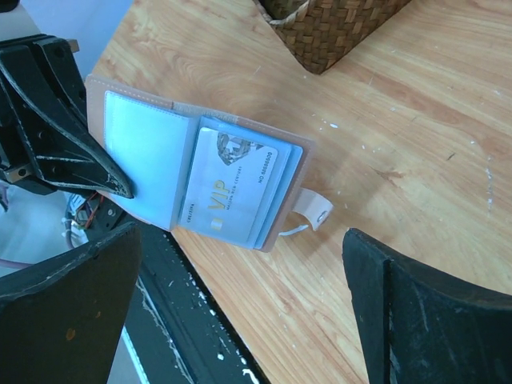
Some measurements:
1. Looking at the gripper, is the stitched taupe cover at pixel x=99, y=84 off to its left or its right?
left
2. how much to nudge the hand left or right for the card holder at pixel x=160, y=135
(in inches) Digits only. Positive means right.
-2.2
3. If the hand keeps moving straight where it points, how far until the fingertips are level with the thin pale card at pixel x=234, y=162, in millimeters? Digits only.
78
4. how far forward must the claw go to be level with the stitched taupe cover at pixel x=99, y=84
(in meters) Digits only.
0.107
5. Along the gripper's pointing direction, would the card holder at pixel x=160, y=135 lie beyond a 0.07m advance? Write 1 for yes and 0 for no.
1
